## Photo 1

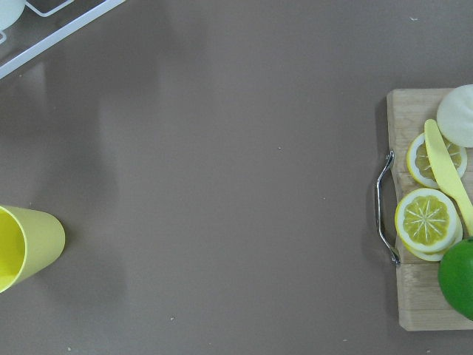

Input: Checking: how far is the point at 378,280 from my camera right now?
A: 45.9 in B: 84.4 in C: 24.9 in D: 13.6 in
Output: D
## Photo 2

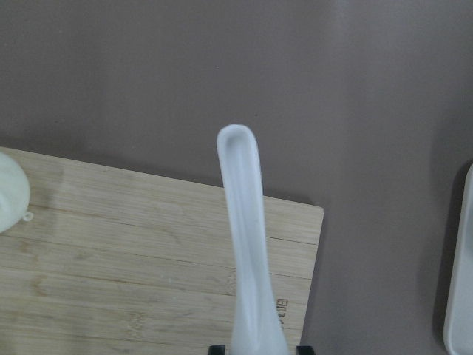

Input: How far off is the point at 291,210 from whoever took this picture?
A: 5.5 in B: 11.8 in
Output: B
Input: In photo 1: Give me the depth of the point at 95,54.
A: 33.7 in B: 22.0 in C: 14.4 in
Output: C
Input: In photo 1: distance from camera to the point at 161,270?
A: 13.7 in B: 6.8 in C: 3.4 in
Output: A
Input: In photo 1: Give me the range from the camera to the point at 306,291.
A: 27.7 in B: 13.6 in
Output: B
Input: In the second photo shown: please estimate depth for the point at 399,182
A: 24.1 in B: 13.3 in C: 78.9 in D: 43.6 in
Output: B
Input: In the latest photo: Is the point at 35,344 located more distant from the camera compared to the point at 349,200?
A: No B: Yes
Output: A
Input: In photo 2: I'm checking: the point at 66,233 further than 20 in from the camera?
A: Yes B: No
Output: B
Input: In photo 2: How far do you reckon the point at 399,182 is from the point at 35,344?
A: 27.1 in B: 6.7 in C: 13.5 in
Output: C
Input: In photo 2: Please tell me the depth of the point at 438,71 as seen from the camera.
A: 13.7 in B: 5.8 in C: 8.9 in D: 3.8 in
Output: A
